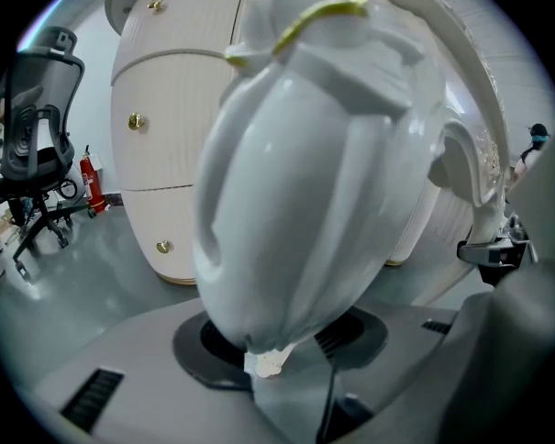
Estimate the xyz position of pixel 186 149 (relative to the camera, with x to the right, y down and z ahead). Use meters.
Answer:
(-0.118, -0.093, 0.149)

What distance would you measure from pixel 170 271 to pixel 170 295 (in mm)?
91

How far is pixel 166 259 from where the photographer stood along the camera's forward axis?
0.204 m

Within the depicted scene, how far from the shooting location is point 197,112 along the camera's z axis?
0.134 metres

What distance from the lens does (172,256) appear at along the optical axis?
0.674ft

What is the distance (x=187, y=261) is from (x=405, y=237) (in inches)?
22.70

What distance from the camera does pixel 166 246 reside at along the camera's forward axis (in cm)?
19.3

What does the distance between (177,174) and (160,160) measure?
2.9 centimetres

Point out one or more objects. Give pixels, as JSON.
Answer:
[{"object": "red fire extinguisher", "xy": [92, 176]}, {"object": "black mesh office chair", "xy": [38, 107]}]

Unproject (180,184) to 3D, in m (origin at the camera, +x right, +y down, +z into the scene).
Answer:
(-0.133, -0.050, 0.164)

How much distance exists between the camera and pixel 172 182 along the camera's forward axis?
0.158m

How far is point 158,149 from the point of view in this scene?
130 millimetres

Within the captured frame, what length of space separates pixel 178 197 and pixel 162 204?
25 mm

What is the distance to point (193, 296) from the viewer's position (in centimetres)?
25.6

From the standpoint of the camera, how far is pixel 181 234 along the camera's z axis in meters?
0.195
